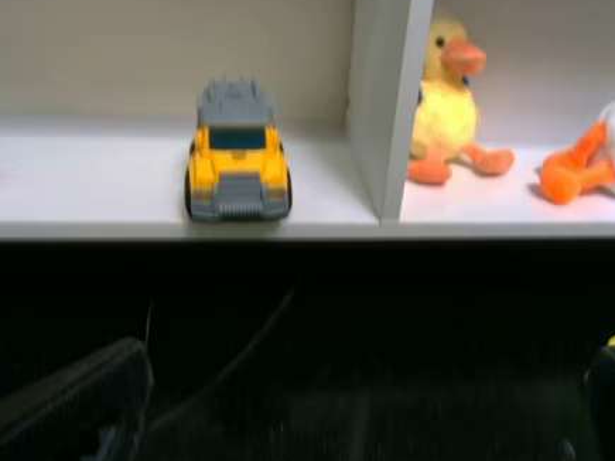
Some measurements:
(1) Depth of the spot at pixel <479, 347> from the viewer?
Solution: Approx. 33.7 cm.
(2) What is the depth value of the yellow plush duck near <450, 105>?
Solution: Approx. 34.6 cm.
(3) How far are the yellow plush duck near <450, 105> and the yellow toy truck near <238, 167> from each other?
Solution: Approx. 18.1 cm.
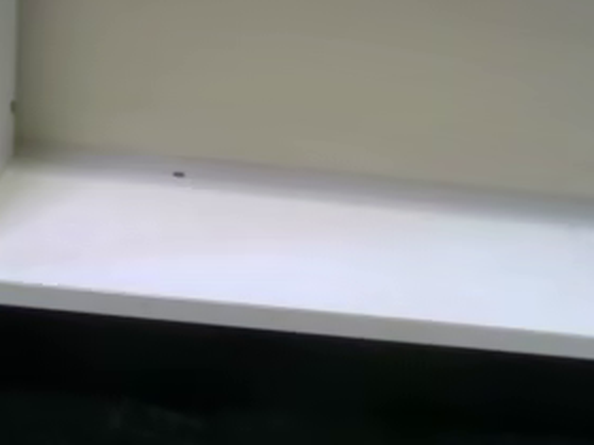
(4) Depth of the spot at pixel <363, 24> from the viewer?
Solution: Approx. 45.6 cm.
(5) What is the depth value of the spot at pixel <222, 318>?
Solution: Approx. 30.8 cm.
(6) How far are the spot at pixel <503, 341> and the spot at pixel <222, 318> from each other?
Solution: Approx. 12.8 cm.
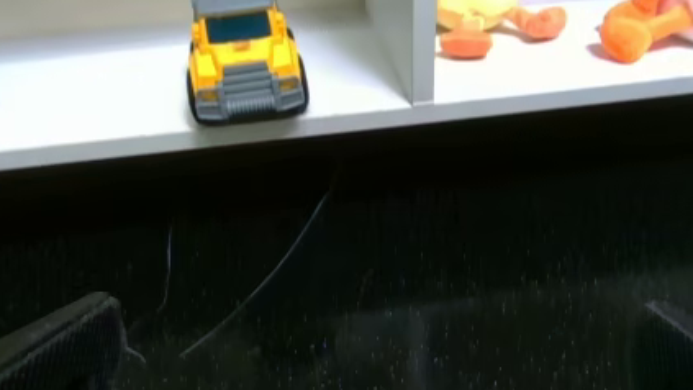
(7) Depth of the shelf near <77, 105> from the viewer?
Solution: Approx. 32.4 cm.
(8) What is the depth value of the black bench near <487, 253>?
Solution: Approx. 34.0 cm.
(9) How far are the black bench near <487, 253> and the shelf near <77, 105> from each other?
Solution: Approx. 27.2 cm.
